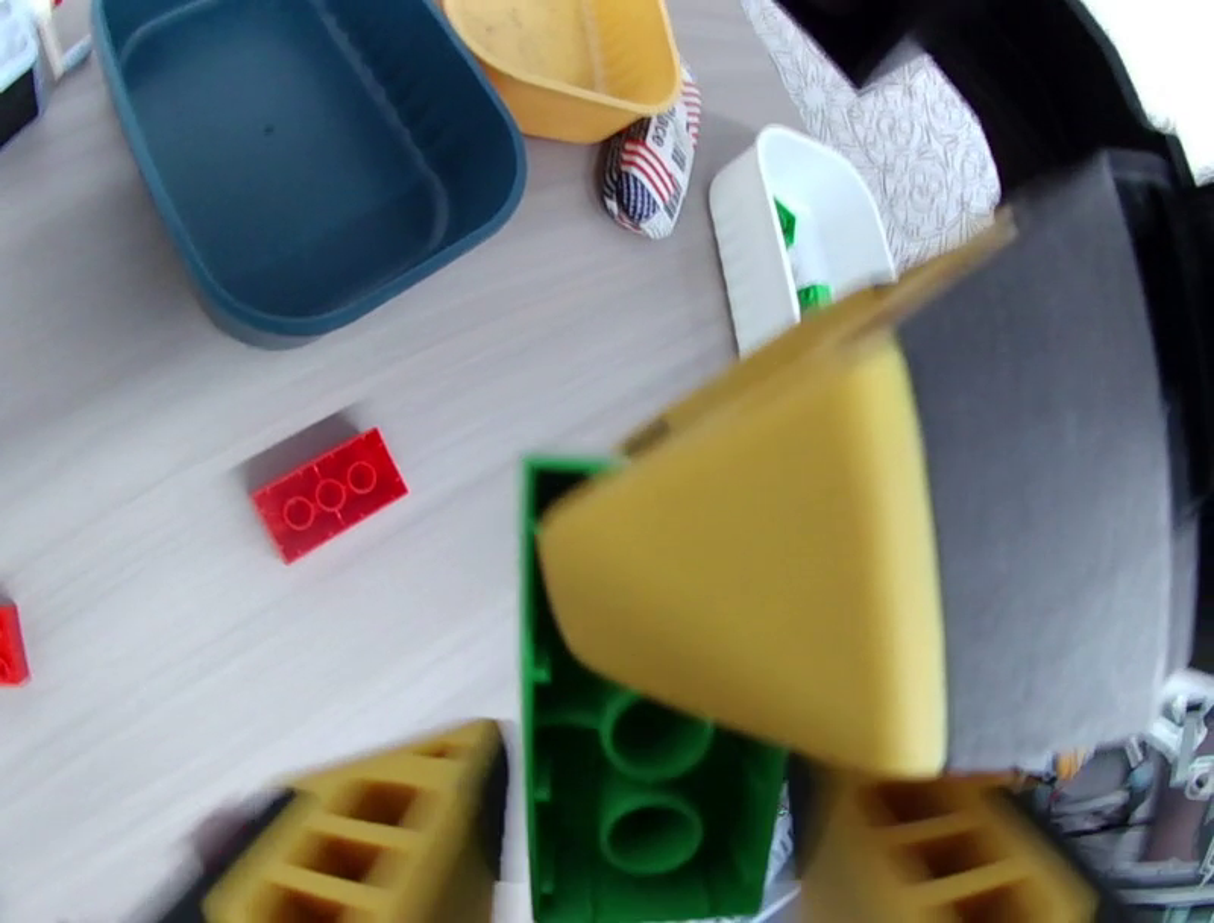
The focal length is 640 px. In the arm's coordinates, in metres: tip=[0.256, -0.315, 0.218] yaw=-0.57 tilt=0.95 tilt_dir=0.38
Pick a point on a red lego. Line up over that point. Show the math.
Red lego: at (351, 481)
Spot straight below the gripper: (641, 763)
Error right in the image ≈ 0.000 m
Error up in the image ≈ 0.072 m
Image right, in the arm's axes = (cos(yaw), sin(yaw)) = (cos(-0.57), sin(-0.57)) = (0.842, -0.540)
Image up, in the arm's axes = (-sin(yaw), cos(yaw)) = (0.540, 0.842)
Move = error right × image right + error up × image up = 0.000 × (0.842, -0.540) + 0.072 × (0.540, 0.842) = (0.039, 0.061) m
Target = tip + move = (0.256, -0.315) + (0.039, 0.061) = (0.295, -0.254) m
Length of the move = √(0.039² + 0.061²) = 0.072 m
Lined up before moving (within 0.02 m)? 0.072 ≥ 0.02, so no
